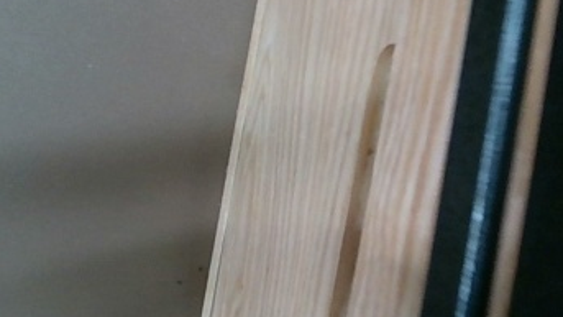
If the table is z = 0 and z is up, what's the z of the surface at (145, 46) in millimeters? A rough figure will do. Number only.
0
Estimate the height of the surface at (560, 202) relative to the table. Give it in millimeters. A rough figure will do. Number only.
241
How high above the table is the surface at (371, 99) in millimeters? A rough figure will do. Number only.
145
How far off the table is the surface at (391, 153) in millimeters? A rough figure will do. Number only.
175
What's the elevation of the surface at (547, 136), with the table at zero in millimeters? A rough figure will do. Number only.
235
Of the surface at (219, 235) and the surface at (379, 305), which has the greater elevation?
surface at (379, 305)
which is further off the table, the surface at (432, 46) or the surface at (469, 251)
surface at (469, 251)
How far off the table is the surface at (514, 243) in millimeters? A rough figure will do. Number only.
231
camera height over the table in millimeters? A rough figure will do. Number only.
339
